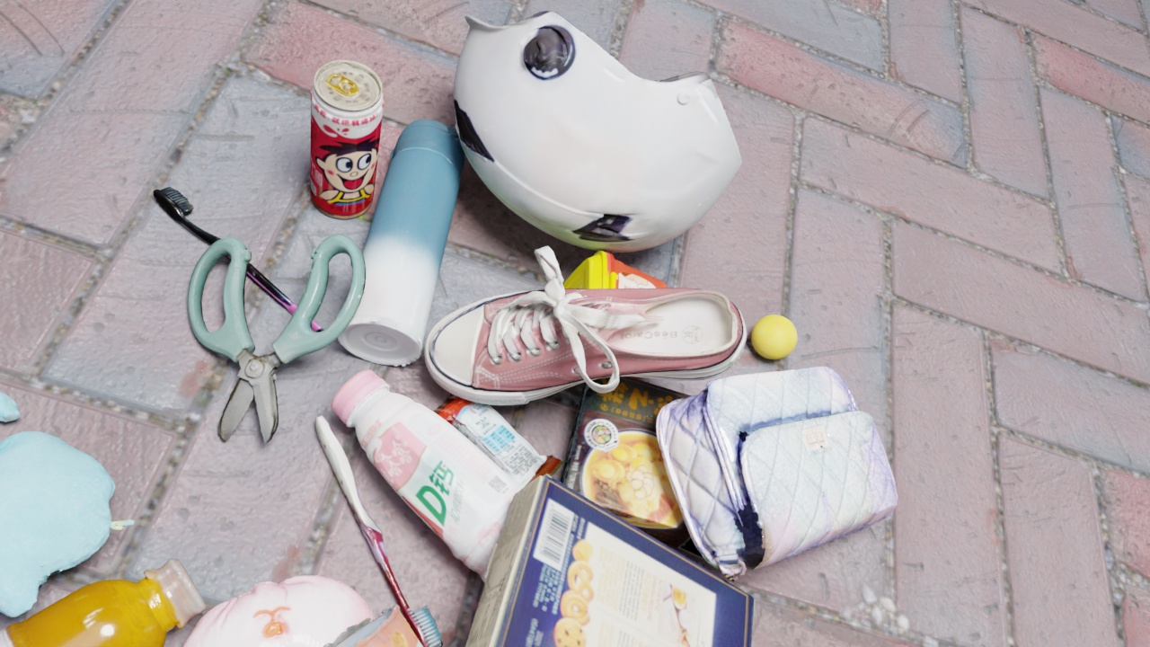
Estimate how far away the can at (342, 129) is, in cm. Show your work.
Edge pixels: (348, 60), (345, 219)
Actual size parallel to the image plane ≈ 12.7 cm
Size in the image = sqrt((348 - 345)^2 + (219 - 60)^2) = 159 px
Focal length ≈ 820 px
Depth = focal length * actual size / size in the image = 820 * 12.7 / 159 = 65.5 cm
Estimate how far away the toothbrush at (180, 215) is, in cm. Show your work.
Edge pixels: (165, 187), (314, 330)
Actual size parallel to the image plane ≈ 16.4 cm
Size in the image = sqrt((314 - 165)^2 + (330 - 187)^2) = 207 px
Depth = focal length * actual size / size in the image = 820 * 16.4 / 207 = 65.0 cm
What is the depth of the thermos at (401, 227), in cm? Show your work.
Edge pixels: (441, 123), (376, 364)
Actual size parallel to the image plane ≈ 20.5 cm
Size in the image = sqrt((441 - 376)^2 + (364 - 123)^2) = 250 px
Depth = focal length * actual size / size in the image = 820 * 20.5 / 250 = 67.2 cm
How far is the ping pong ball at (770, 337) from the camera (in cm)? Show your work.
Edge pixels: (749, 337), (798, 337)
Actual size parallel to the image plane ≈ 4.4 cm
Size in the image = 798 - 749 = 49 px
Depth = focal length * actual size / size in the image = 820 * 4.4 / 49 = 73.6 cm
